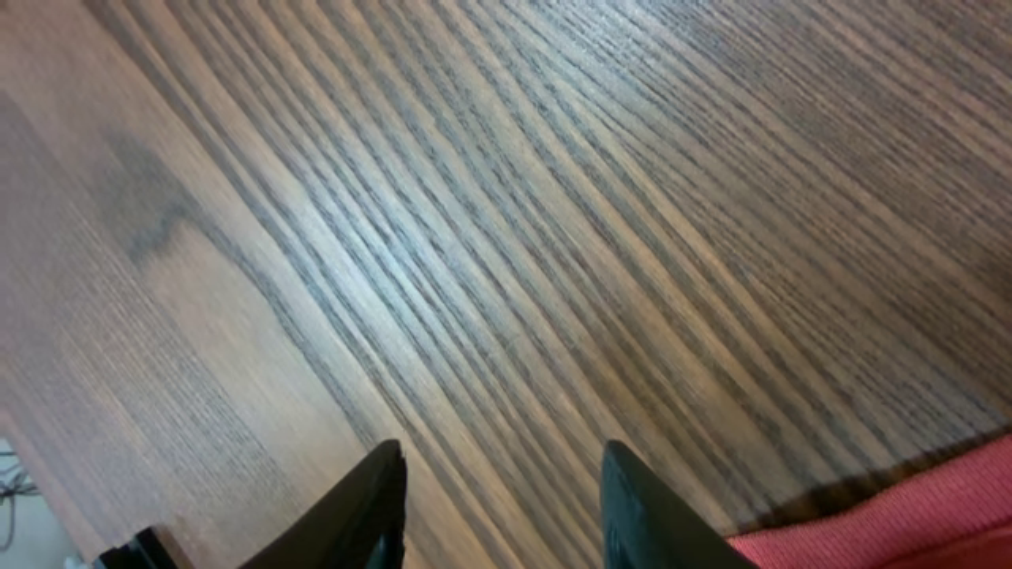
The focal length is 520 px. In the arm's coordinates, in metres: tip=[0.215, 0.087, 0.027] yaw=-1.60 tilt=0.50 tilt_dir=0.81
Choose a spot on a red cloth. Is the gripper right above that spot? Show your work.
Red cloth: at (936, 520)
Going straight down, the gripper lands at: (561, 398)
Error right in the image ≈ 0.079 m
Error up in the image ≈ -0.013 m
Image right, in the arm's axes = (cos(yaw), sin(yaw)) = (cos(-1.60), sin(-1.60)) = (-0.029, -1.000)
Image up, in the arm's axes = (-sin(yaw), cos(yaw)) = (1.000, -0.029)
Move = error right · image right + error up · image up = 0.079 · (-0.029, -1.000) + (-0.013) · (1.000, -0.029) = (-0.015, -0.079) m
Goal = tip + move = (0.215, 0.087) + (-0.015, -0.079) = (0.200, 0.008) m
Distance to move = √((-0.015)² + (-0.079)²) = 0.080 m
Lined up (within 0.02 m)? 0.080 ≥ 0.02, so no
